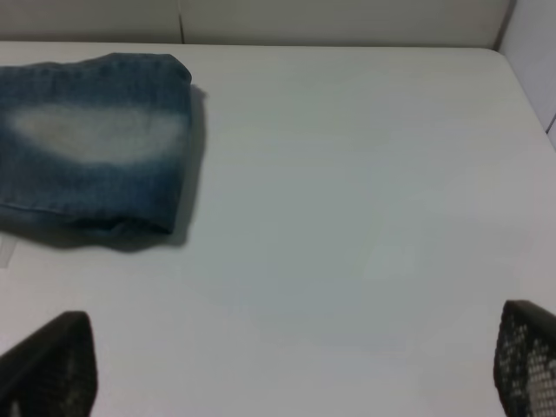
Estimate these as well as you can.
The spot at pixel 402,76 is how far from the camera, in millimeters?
647 millimeters.
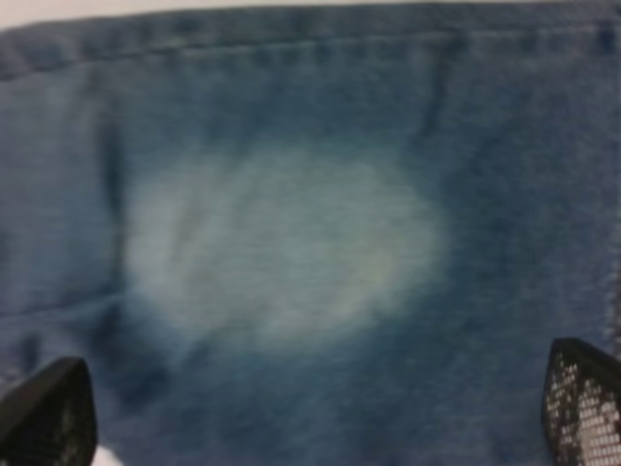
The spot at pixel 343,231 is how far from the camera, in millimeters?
273 millimeters.
